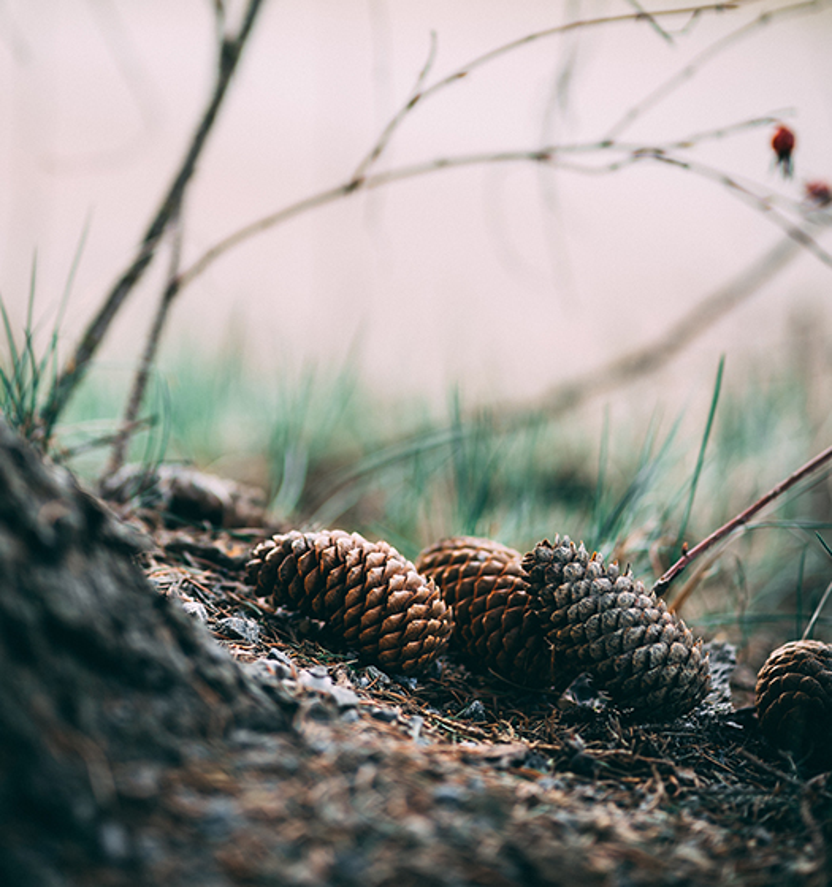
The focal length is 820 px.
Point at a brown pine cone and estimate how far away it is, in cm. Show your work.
Position in the image: (355, 594)
Opposite edges: (259, 545), (446, 642)
Size in pixels = √((446 - 259)² + (642 - 545)²) = 211 px
Actual size ≈ 8.2 cm
Depth = focal length · actual size / size in pixels = 820 · 8.2 / 211 = 31.9 cm
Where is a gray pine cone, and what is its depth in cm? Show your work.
Position in the image: (614, 632)
Opposite edges: (528, 553), (694, 705)
Size in pixels = √((694 - 528)² + (705 - 553)²) = 225 px
Actual size ≈ 8.4 cm
Depth = focal length · actual size / size in pixels = 820 · 8.4 / 225 = 30.6 cm
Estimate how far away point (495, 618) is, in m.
0.331
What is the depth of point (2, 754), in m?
0.197
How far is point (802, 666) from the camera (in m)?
0.310
